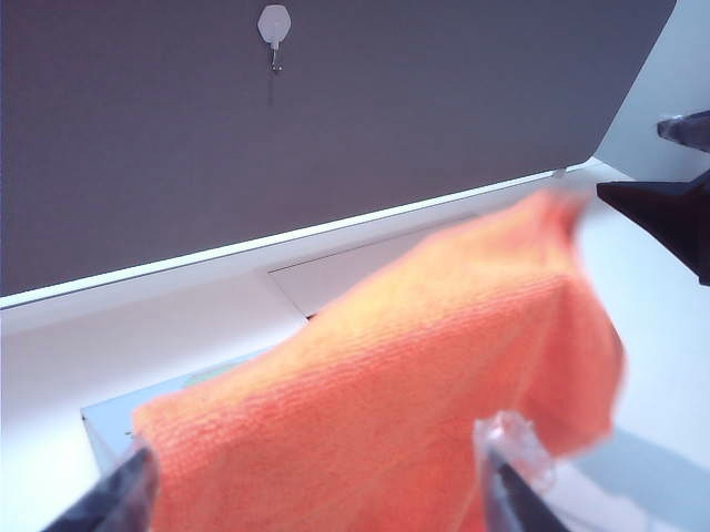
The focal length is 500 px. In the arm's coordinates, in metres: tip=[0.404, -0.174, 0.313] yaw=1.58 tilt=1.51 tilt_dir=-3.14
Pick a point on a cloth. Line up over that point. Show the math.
Cloth: pixel (250, 435)
Where the gripper would land: below the picture
Error right in the picture ≈ -0.019 m
Error up in the picture ≈ 0.042 m
Picture right, in the arm's axes = (cos(yaw), sin(yaw)) = (cos(1.58), sin(1.58)) = (-0.009, 1.000)
Picture up, in the arm's axes = (-sin(yaw), cos(yaw)) = (-1.000, -0.009)
Move = error right × picture right + error up × picture up = -0.019 × (-0.009, 1.000) + 0.042 × (-1.000, -0.009) = (-0.042, -0.019) m
New position = tip + move = (0.404, -0.174) + (-0.042, -0.019) = (0.362, -0.193) m
Distance to move = √((-0.042)² + (-0.019)²) = 0.046 m
Already lined up (within 0.02 m)? 0.046 ≥ 0.02, so no
